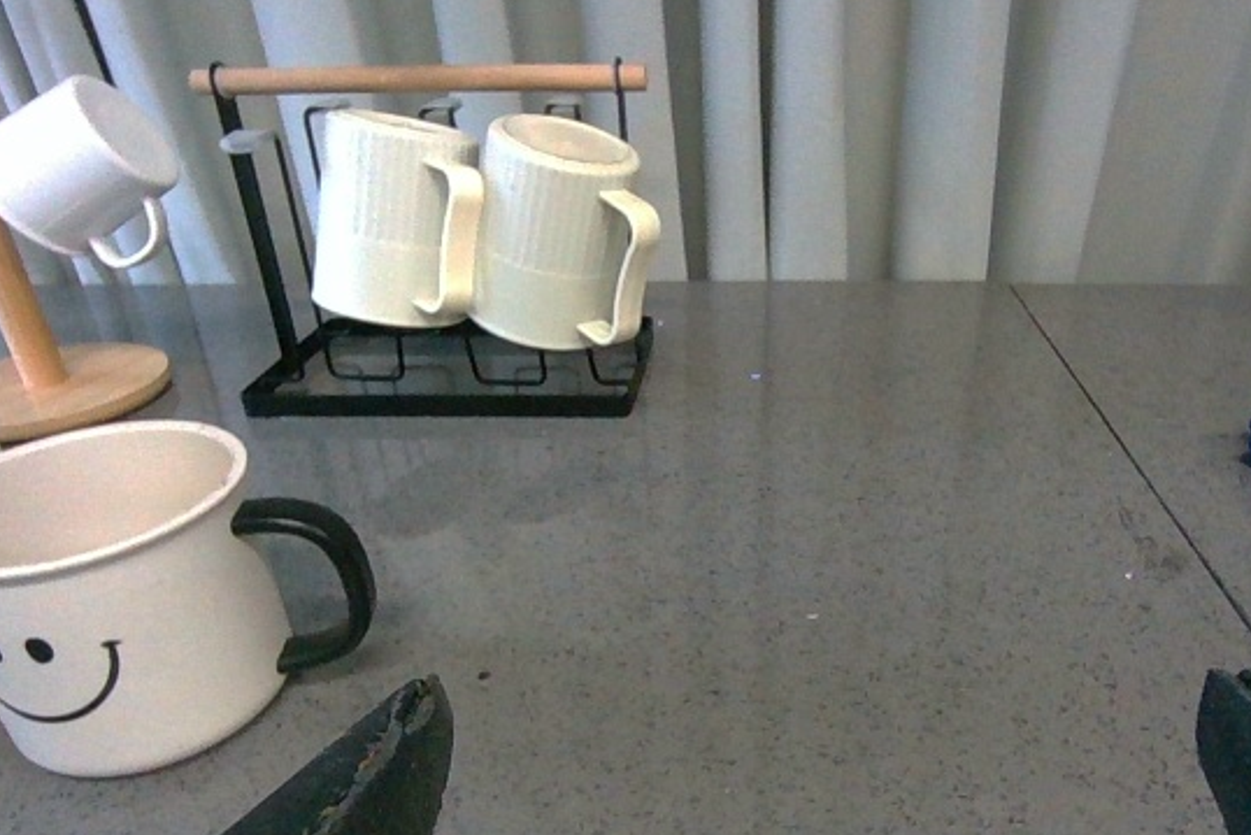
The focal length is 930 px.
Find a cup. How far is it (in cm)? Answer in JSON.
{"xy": [117, 594], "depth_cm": 25.7}
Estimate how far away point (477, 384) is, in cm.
54.3
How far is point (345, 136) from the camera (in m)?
0.43
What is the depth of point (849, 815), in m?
0.28
